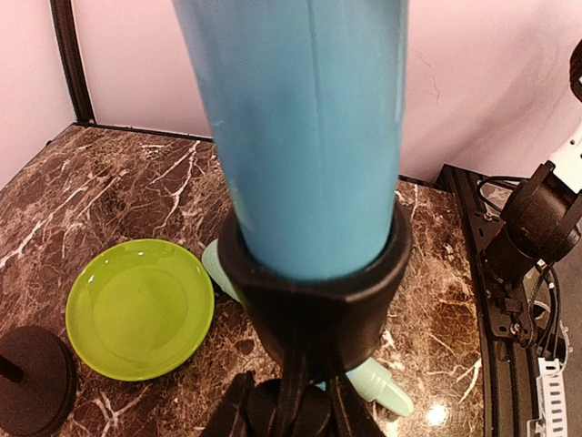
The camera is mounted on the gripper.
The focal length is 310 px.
Can you tell how far the spot at column 474, row 123 is from the camera, in metres?
0.42
Say the depth of the spot at column 29, row 127. Measure in metres.
0.43
In the actual world, the spot at column 29, row 127 is how far from the spot at column 476, row 25, in metres?
0.75
How much distance separates the camera from the spot at column 476, row 25, in metres?
0.32
Could you estimate how far the spot at column 336, row 324 is from the camera, in metres?
0.06
how far away is the spot at column 454, row 182 from the camera in this shot
Measure in metres.
0.46
Estimate the distance between the camera and the spot at column 134, row 149. Measure in metres.
0.45
How far do you reckon the spot at column 134, row 149 is from the spot at column 127, row 139, in metres?
0.04
